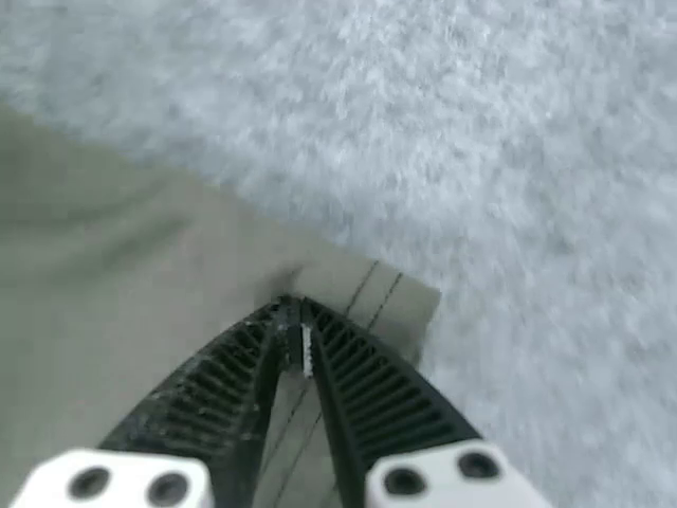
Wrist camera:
Quick sanity check: the spot at 47,57 more than 300 millimetres out from the camera? (Y/N)
N
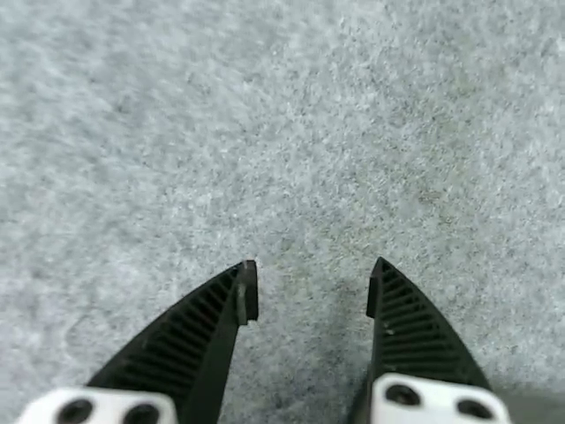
Quick sanity check: the spot at 470,322 more than 130 millimetres out from the camera? (Y/N)
Y
